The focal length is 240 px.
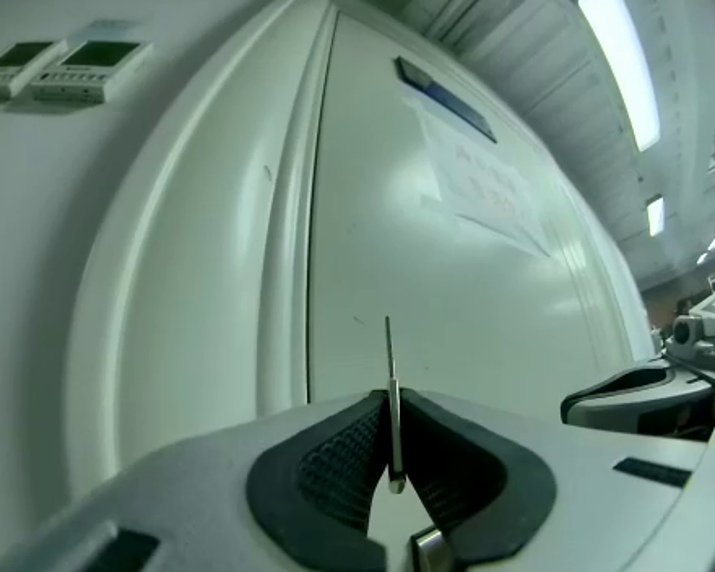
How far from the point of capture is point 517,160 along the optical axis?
520 mm

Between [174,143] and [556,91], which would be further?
[556,91]

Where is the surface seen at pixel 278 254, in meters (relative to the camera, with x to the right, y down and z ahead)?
(-0.049, -0.019, 0.149)

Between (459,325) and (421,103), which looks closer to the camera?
(459,325)

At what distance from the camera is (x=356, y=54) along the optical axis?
0.32 m

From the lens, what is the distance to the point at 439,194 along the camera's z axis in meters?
0.27

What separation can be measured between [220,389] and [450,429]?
99mm

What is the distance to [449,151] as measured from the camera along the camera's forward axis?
12.83 inches

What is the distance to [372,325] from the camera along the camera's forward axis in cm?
17.0

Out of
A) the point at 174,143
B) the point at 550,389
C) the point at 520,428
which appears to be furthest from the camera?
the point at 550,389

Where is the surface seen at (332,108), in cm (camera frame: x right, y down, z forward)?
(-3.2, -19.6, 23.4)

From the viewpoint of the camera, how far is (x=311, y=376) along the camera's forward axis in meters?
0.14

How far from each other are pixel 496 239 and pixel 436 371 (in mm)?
217

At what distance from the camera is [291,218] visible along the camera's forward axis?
16.2 centimetres

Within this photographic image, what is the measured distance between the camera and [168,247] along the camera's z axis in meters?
0.10

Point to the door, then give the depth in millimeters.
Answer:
(493,260), 276 millimeters

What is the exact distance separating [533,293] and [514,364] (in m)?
0.14

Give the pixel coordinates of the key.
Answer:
[390,350]

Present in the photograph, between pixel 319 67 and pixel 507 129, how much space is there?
70.2cm
